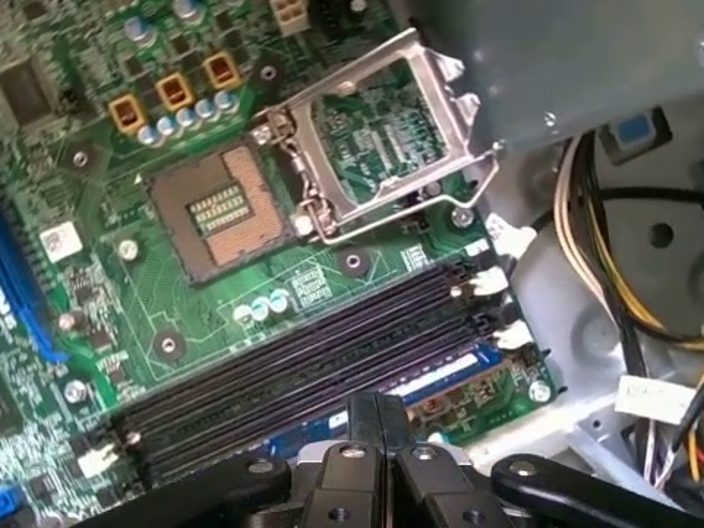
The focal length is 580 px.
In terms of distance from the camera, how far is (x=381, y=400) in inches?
6.22

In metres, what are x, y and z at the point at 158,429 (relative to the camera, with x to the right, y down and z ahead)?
(-0.070, 0.060, 0.209)

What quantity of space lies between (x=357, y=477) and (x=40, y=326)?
0.143m

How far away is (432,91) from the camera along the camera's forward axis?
187 millimetres

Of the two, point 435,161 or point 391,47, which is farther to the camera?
point 435,161

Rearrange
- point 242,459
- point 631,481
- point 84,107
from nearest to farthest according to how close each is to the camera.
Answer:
point 242,459 → point 631,481 → point 84,107

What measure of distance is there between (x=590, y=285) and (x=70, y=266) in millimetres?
196

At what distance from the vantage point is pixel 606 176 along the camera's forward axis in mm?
226

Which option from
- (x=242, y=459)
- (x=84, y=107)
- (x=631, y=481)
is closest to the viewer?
(x=242, y=459)

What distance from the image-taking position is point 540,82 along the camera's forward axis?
0.142m

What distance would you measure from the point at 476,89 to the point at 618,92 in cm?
7.3

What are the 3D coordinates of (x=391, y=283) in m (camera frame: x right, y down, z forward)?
(0.014, 0.007, 0.212)

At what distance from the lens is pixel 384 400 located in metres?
0.158

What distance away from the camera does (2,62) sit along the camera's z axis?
20.2 centimetres

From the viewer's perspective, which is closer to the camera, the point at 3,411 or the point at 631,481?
the point at 631,481

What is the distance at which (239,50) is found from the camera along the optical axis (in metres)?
0.205

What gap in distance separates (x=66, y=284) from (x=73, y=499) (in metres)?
0.082

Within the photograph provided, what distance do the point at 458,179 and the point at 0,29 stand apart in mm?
172

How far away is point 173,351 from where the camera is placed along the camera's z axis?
0.698 ft

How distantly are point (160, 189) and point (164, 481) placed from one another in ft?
0.350

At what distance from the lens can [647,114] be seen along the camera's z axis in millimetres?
225

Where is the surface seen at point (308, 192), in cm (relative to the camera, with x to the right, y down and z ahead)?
(-1.6, -2.6, 20.6)
